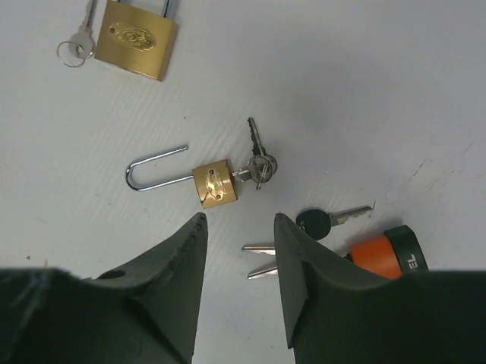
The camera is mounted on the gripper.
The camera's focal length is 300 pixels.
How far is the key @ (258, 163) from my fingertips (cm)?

Approximately 6.8 cm.

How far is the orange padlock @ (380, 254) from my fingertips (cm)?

Approximately 10.6 cm.

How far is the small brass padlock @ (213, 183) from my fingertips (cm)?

Approximately 6.3 cm.

